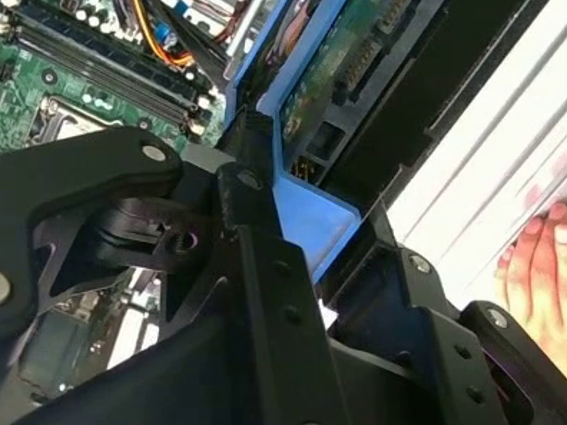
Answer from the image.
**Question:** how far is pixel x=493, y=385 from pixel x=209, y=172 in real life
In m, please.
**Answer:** 0.069 m

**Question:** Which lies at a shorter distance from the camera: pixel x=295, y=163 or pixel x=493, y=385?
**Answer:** pixel x=493, y=385

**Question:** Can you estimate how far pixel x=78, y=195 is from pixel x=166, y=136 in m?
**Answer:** 0.345 m

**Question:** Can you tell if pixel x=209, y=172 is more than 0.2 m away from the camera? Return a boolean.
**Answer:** false

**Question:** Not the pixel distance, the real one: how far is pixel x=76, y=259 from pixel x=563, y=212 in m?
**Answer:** 0.456 m

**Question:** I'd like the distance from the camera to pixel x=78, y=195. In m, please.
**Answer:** 0.092 m

